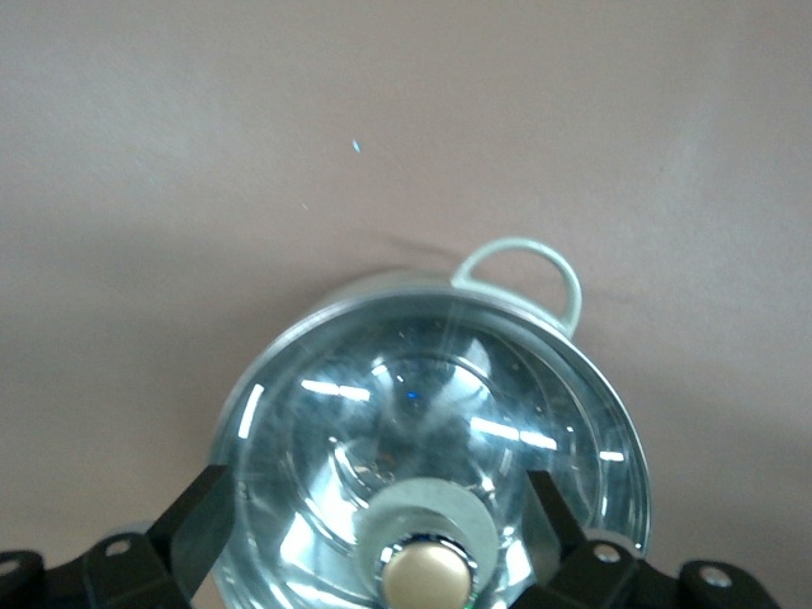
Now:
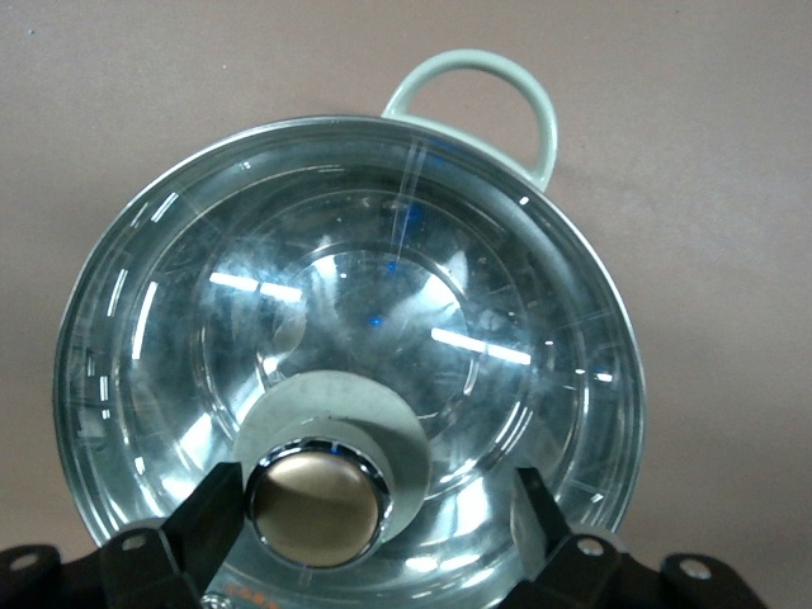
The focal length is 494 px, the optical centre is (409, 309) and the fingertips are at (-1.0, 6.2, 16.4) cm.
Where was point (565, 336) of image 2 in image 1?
[582, 424]
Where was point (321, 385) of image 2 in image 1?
[420, 488]
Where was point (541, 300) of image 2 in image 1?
[561, 396]
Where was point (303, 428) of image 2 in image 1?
[409, 523]
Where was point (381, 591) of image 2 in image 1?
out of view
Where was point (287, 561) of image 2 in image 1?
out of view
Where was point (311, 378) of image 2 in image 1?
[412, 484]
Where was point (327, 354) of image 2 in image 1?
[389, 442]
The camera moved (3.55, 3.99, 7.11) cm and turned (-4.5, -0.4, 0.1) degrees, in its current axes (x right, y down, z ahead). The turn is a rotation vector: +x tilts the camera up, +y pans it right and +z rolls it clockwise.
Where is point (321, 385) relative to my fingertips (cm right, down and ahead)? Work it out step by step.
Same point in image 1: (420, 488)
Lens distortion: small
With the camera's turn undone = (420, 488) rotated by (4.5, 0.4, -0.1) degrees = (423, 445)
Shift in x = 423 - 321 = 102 px
Pixels from centre = 423 - 409 = 14 px
Depth = (focal length × move right - pixels from centre × move ahead) / shift = (494 × 3.55 - 14 × 7.11) / 102 = (1753.7 - 99.54) / 102 = 1654.16 / 102 = 16.2 cm
Right of the camera = (x - centre x) × depth / focal length = (321 - 409) × 16.2 / 494 = -2.9 cm
Down from the camera = (y - centre y) × depth / focal length = (385 - 309) × 16.2 / 494 = 2.5 cm
Offset = (right, down, depth) - fingertips = (-2.9, 2.5, 16.2) - (-1.0, 6.2, 16.4) = (-1.9, -3.7, -0.2) cm
If I closed now, would that point be between the fingertips? no
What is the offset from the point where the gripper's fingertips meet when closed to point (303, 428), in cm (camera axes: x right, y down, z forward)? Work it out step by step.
Same point in image 1: (409, 523)
Lens distortion: small
With the camera's turn undone = (409, 523) rotated by (4.5, 0.4, -0.1) degrees = (413, 478)
Shift in x = 413 - 303 = 110 px
Pixels from centre = 413 - 409 = 4 px
Depth = (focal length × move right - pixels from centre × move ahead) / shift = (494 × 3.55 - 4 × 7.11) / 110 = (1753.7 - 28.44) / 110 = 1725.26 / 110 = 15.7 cm
Right of the camera = (x - centre x) × depth / focal length = (303 - 409) × 15.7 / 494 = -3.4 cm
Down from the camera = (y - centre y) × depth / focal length = (428 - 309) × 15.7 / 494 = 3.8 cm
Offset = (right, down, depth) - fingertips = (-3.4, 3.8, 15.7) - (-1.0, 6.2, 16.4) = (-2.4, -2.4, -0.7) cm
If I closed now, would that point be between the fingertips? no
